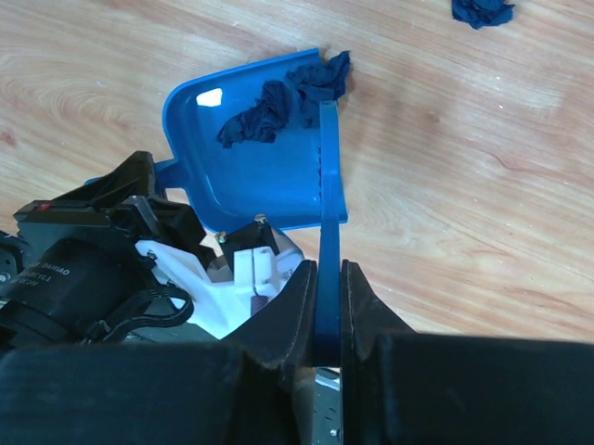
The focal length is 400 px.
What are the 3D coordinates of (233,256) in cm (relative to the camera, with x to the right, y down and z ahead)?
(-2.7, 1.5, 17.6)

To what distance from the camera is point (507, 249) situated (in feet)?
0.923

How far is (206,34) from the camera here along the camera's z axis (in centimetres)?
27.9

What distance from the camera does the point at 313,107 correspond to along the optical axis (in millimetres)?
271

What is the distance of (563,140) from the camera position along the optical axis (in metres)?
0.237

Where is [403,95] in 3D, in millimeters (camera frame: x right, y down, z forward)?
(70, -84, 256)

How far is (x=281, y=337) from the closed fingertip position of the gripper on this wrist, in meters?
0.073

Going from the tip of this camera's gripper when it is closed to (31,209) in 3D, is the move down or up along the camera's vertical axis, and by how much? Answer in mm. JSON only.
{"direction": "up", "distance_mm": 24}

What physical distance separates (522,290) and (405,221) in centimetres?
10.6

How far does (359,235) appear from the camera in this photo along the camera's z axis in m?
0.314

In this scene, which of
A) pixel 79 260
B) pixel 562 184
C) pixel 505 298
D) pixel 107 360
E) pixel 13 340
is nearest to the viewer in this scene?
pixel 107 360

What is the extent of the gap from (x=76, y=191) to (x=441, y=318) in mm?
285

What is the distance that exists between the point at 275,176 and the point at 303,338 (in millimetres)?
238

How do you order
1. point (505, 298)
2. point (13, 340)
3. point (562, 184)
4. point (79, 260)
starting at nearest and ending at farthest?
point (13, 340) → point (79, 260) → point (562, 184) → point (505, 298)

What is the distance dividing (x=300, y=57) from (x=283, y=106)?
1.35 inches

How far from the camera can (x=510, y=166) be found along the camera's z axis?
0.255 meters

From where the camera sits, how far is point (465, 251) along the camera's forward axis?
292 mm

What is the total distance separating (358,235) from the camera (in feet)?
1.032

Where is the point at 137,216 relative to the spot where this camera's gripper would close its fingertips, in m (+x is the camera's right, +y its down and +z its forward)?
(-0.077, -0.020, 0.036)

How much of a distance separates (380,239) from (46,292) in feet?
0.717

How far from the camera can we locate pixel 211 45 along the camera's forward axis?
0.282 m

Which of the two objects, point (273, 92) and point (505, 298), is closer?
point (273, 92)

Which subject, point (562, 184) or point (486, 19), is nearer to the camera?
point (486, 19)

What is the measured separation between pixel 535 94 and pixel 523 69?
0.016 metres

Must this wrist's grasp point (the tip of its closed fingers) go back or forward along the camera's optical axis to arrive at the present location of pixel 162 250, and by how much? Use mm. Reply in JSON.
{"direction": "forward", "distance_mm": 40}

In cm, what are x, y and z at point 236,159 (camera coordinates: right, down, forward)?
(-4.6, -4.8, 30.9)

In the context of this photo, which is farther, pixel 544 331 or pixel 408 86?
pixel 544 331
